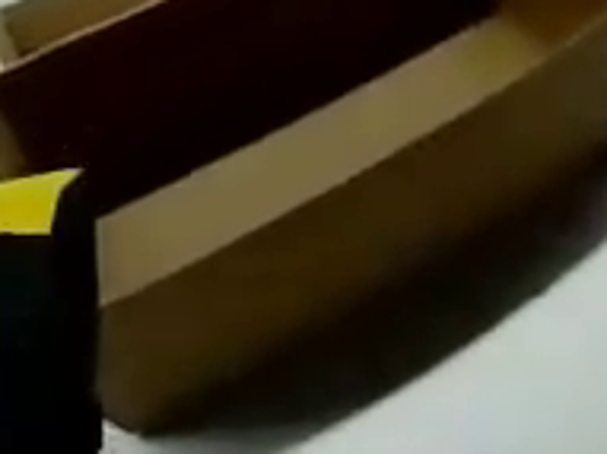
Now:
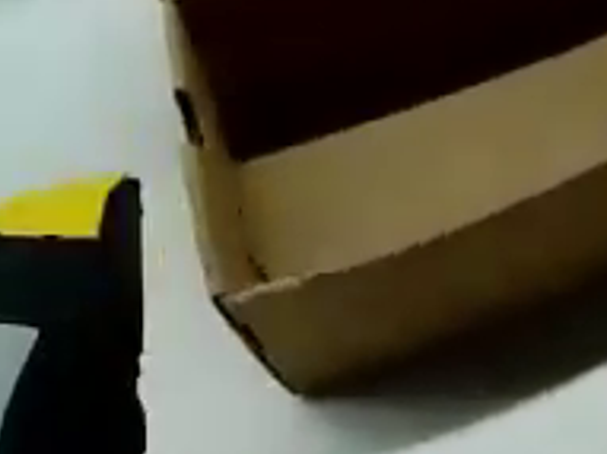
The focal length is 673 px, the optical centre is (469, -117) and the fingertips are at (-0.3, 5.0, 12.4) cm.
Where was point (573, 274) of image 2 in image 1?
[363, 296]
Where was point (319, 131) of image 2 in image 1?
[147, 188]
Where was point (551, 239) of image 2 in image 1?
[341, 263]
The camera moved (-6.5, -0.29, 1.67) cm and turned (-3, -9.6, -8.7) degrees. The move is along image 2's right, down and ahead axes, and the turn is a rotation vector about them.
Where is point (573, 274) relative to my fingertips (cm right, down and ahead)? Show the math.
In image 1: (363, 296)
Lens distortion: too large to triangulate
Estimated depth ≈ 21.5 cm
Right of the camera ≈ 3.8 cm
Down from the camera ≈ 14.4 cm
Offset = (right, down, depth) − fingertips = (3.8, 14.4, 21.5) − (-0.3, 5.0, 12.4) = (4.1, 9.4, 9.1) cm
If I closed now, would that point be between the fingertips? no
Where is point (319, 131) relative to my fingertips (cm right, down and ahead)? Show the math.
In image 1: (147, 188)
Lens distortion: too large to triangulate
Estimated depth ≈ 30.9 cm
Right of the camera ≈ -7.4 cm
Down from the camera ≈ 12.2 cm
Offset = (right, down, depth) − fingertips = (-7.4, 12.2, 30.9) − (-0.3, 5.0, 12.4) = (-7.1, 7.2, 18.5) cm
If I closed now, would that point be between the fingertips? no
